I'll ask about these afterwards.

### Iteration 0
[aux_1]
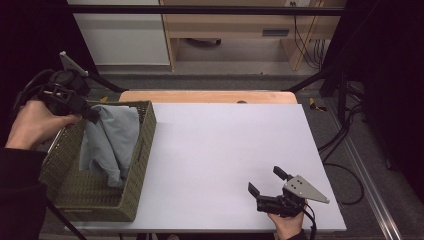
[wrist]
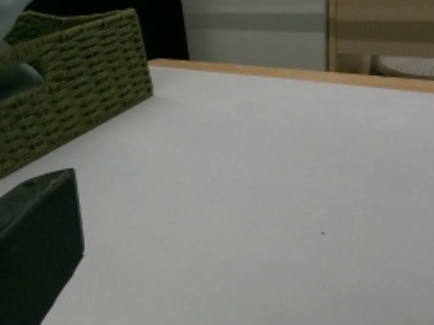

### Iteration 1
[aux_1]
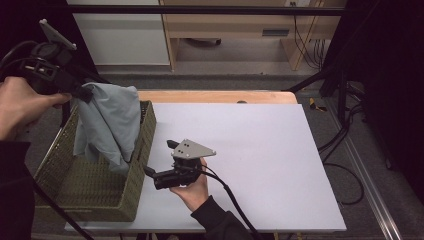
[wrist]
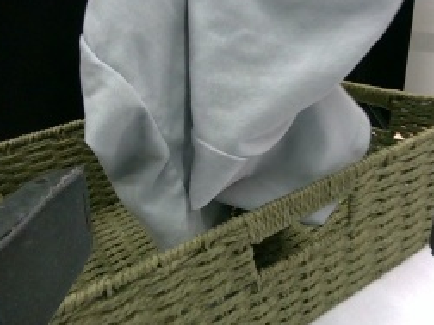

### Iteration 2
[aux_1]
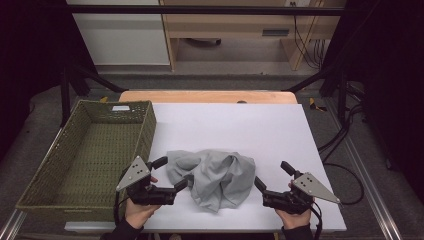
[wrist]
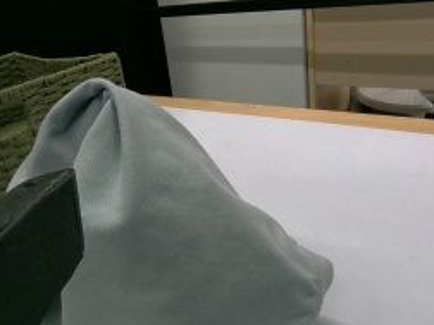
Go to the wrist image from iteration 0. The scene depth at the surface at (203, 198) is 310 mm.
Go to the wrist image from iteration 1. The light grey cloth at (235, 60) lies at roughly 184 mm from the camera.
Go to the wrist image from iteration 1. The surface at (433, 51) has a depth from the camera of 1465 mm.
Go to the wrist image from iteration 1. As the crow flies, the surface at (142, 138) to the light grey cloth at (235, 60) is 65 mm.
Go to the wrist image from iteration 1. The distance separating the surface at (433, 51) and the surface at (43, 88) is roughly 1448 mm.
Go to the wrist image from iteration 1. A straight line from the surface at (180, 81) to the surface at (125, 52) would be 32 mm long.
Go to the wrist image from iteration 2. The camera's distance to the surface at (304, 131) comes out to 484 mm.
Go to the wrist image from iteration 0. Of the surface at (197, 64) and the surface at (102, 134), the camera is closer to the surface at (102, 134).
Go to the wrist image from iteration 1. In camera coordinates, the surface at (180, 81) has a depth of 203 mm.
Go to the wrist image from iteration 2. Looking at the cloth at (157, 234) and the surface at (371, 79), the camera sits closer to the cloth at (157, 234).
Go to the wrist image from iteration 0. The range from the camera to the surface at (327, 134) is 373 mm.
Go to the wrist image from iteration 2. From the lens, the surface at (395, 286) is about 247 mm away.
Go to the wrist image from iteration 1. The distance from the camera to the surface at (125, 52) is 191 mm.
